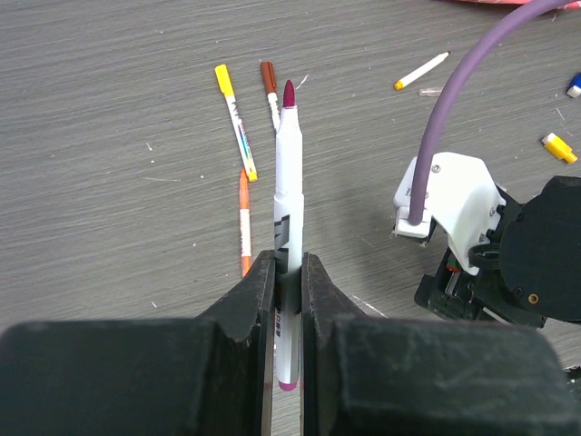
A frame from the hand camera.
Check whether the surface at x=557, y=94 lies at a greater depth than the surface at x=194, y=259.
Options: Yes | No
Yes

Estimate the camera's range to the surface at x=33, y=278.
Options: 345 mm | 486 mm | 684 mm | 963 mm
345 mm

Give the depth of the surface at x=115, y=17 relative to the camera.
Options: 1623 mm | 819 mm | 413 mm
413 mm

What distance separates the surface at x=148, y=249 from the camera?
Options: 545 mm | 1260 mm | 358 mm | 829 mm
358 mm

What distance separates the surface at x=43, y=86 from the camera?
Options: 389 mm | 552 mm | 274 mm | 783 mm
389 mm

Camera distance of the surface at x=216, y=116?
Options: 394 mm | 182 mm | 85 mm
394 mm

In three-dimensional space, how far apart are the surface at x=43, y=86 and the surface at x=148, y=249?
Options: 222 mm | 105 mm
222 mm

